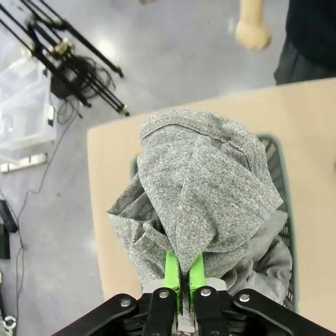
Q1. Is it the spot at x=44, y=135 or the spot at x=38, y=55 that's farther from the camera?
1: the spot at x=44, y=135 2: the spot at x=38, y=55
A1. 1

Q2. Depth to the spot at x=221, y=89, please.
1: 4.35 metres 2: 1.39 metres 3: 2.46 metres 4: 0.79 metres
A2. 2

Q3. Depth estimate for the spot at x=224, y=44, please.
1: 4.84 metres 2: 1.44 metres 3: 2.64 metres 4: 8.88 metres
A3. 2

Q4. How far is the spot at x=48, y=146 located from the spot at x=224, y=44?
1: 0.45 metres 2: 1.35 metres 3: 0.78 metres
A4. 2

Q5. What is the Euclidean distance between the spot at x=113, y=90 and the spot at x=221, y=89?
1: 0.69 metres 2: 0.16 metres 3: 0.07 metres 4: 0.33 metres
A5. 1

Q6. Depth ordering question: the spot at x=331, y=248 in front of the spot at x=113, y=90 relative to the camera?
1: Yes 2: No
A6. 1

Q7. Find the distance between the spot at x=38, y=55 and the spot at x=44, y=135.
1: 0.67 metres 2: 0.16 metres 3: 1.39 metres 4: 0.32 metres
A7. 1

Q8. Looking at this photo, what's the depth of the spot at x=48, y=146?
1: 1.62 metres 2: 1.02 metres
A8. 1

